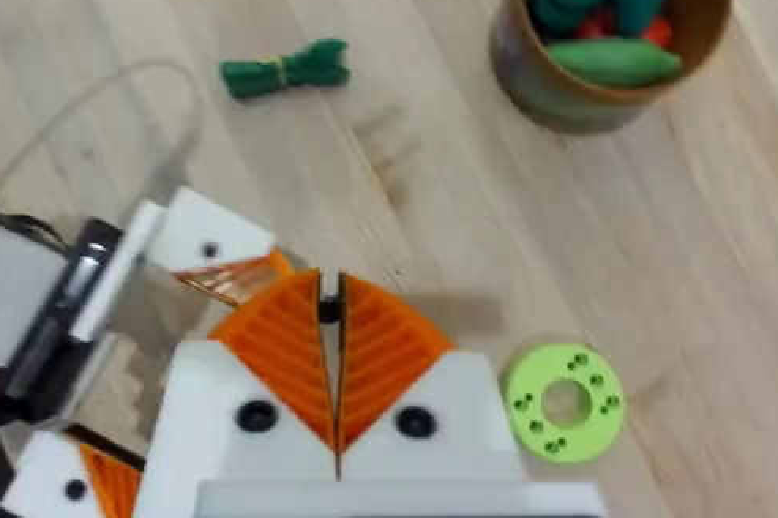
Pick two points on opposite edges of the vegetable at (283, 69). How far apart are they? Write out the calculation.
Actual size ≈ 9.4 cm
Endpoints: (222, 79), (342, 60)
Size in pixels = √((342 - 222)² + (79 - 60)²) = 121 px
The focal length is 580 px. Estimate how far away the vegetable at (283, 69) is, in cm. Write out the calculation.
Distance from the camera = focal length × actual size / size in pixels = 580 × 9.4 / 121 = 45.1 cm
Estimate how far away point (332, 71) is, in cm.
45.0
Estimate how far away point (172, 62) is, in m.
0.47
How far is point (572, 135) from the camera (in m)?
0.46
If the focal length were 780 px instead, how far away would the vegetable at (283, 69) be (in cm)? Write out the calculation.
Distance from the camera = focal length × actual size / size in pixels = 780 × 9.4 / 121 = 60.6 cm
